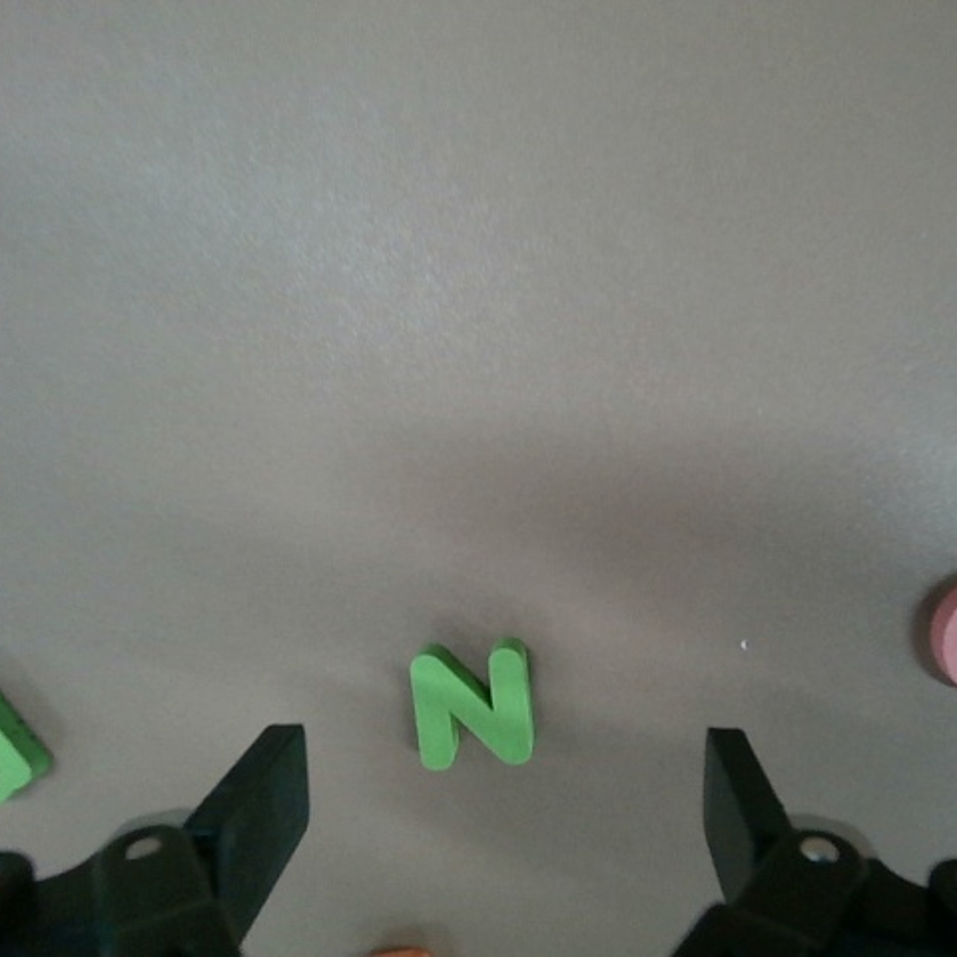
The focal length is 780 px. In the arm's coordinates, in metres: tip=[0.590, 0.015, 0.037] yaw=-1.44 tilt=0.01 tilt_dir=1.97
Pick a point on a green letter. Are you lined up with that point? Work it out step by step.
Green letter: at (451, 696)
Where the gripper would land: (514, 715)
Gap right in the picture ≈ -0.015 m
Gap up in the picture ≈ 0.005 m
Picture right, in the arm's axes = (cos(yaw), sin(yaw)) = (cos(-1.44), sin(-1.44)) = (0.130, -0.991)
Picture up, in the arm's axes = (-sin(yaw), cos(yaw)) = (0.991, 0.130)
Move = gap right × picture right + gap up × picture up = -0.015 × (0.130, -0.991) + 0.005 × (0.991, 0.130) = (0.003, 0.016) m
New position = tip + move = (0.590, 0.015) + (0.003, 0.016) = (0.593, 0.031) m
Distance to move = √(0.003² + 0.016²) = 0.016 m
Lined up (within 0.02 m)? 0.016 < 0.02, so yes
